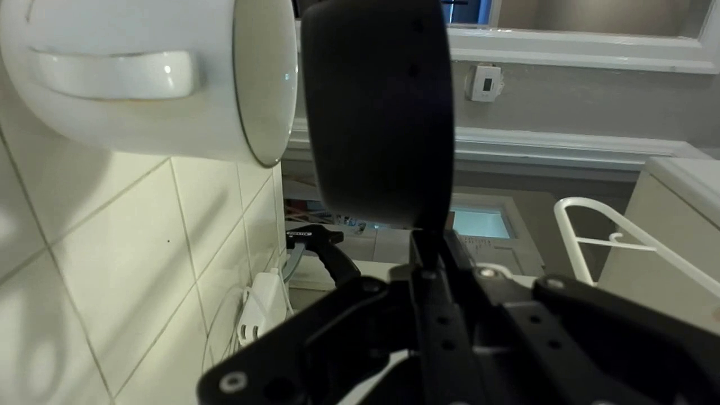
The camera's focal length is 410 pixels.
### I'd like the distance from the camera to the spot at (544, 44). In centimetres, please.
136.6 centimetres

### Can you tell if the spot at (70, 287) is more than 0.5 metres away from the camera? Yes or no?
No

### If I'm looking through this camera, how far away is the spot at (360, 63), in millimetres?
117 millimetres

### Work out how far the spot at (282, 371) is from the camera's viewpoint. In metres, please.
0.088 metres

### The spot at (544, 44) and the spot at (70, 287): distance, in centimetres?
149.1 centimetres

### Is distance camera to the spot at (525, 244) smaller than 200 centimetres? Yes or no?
No

